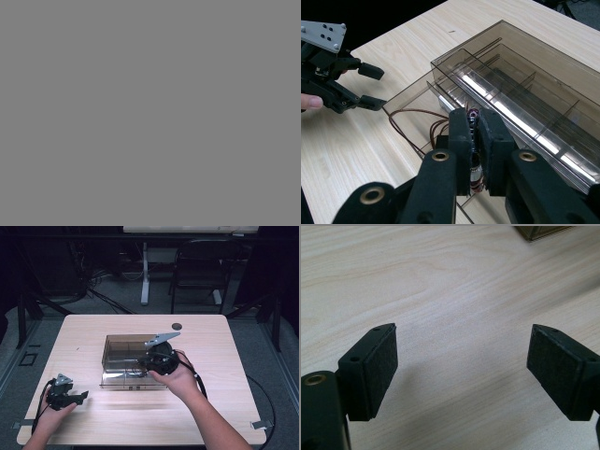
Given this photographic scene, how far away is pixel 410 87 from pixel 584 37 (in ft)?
1.235

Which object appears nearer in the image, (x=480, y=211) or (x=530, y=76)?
(x=480, y=211)

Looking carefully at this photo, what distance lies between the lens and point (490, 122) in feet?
0.295

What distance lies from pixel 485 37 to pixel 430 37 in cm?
19.3

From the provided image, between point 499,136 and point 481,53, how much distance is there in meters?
0.253

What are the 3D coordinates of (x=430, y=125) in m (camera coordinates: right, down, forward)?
(-0.033, 0.022, 0.333)

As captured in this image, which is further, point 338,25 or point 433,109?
point 433,109

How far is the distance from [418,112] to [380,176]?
11.7cm

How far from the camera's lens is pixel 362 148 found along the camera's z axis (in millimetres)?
321

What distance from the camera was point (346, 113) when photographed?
362mm

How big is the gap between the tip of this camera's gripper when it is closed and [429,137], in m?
0.217

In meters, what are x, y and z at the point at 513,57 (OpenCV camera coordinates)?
(0.100, -0.087, 0.320)

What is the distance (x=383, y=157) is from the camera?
12.23 inches

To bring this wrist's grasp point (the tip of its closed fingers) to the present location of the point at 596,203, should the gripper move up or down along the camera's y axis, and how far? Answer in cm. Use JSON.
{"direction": "down", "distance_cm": 1.9}

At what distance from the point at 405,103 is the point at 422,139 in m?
0.078

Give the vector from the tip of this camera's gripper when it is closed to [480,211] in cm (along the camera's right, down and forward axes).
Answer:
(2.8, 12.0, 14.5)

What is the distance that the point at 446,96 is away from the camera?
274 mm

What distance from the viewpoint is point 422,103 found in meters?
0.359

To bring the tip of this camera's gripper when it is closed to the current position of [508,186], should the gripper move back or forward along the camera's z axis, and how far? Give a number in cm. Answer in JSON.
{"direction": "back", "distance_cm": 3.6}

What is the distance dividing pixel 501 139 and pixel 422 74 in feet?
1.109

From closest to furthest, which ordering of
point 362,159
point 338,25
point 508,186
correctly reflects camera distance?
point 508,186
point 338,25
point 362,159

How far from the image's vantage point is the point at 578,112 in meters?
0.273

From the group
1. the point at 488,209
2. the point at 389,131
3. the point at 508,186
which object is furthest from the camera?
the point at 389,131

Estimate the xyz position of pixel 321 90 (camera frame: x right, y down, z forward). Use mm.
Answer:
(-173, -29, 274)

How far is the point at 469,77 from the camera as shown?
0.899 feet

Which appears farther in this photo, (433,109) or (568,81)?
(433,109)

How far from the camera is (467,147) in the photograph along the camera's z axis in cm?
7.8
